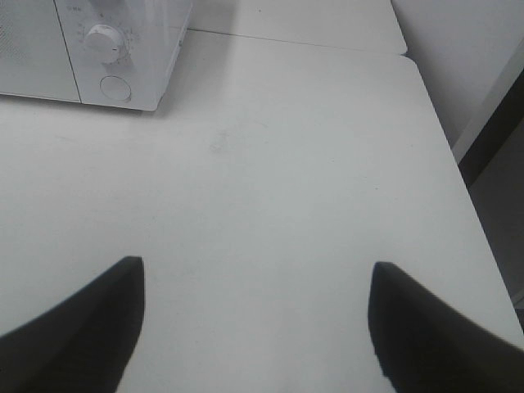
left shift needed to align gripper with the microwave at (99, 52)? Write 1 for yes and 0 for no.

1

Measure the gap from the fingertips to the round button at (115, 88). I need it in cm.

approx. 43.5 centimetres

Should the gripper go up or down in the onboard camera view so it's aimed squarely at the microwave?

up

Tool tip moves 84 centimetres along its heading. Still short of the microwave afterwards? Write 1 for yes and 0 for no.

0

